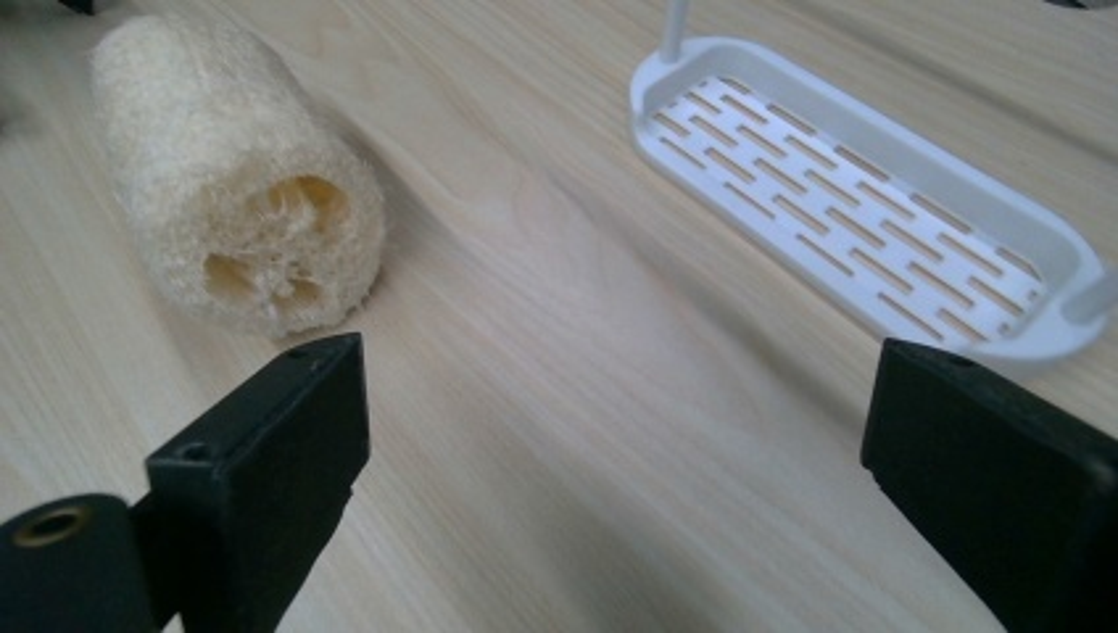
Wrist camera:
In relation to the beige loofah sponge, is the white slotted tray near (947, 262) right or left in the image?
Right
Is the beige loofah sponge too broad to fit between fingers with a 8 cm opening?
No
